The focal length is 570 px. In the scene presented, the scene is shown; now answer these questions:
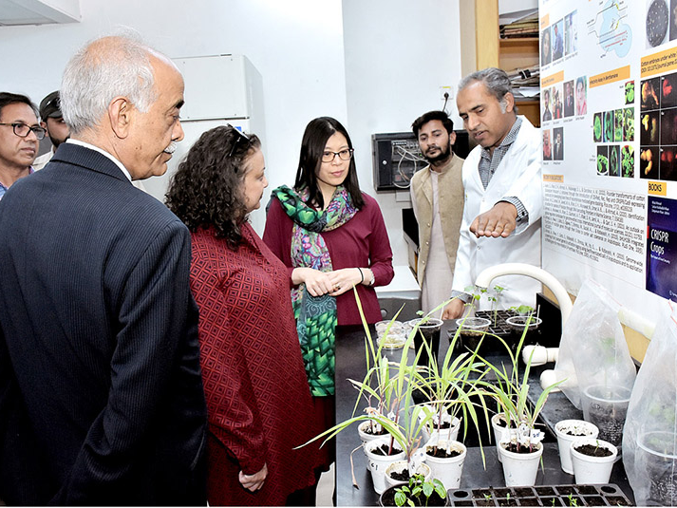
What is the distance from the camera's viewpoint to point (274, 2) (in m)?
3.71

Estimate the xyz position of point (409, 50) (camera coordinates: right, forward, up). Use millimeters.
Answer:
(523, 4219, 1493)

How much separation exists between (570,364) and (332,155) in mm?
1265

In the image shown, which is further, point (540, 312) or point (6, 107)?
point (6, 107)

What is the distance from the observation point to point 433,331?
4.70 ft

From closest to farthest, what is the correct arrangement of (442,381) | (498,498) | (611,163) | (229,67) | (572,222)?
(498,498) < (442,381) < (611,163) < (572,222) < (229,67)

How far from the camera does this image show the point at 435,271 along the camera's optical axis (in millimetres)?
3485

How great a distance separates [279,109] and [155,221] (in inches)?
119

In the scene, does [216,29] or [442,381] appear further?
[216,29]

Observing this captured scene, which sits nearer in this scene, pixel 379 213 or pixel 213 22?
pixel 379 213

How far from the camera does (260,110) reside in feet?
12.4

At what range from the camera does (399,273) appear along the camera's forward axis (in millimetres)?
4172

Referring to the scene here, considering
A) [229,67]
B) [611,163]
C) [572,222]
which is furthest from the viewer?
[229,67]

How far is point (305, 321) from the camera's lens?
6.85 ft

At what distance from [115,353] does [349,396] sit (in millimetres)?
567

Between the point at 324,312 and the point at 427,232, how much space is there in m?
1.57

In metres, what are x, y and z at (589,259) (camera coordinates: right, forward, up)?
(0.67, 1.53, -0.02)

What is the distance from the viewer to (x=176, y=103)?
110 cm

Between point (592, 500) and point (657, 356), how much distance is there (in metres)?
0.23

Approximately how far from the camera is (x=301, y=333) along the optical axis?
2.08 meters

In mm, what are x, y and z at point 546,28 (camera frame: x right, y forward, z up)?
(661, 1826, 718)

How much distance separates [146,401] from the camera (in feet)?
3.18

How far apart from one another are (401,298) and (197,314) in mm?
2677
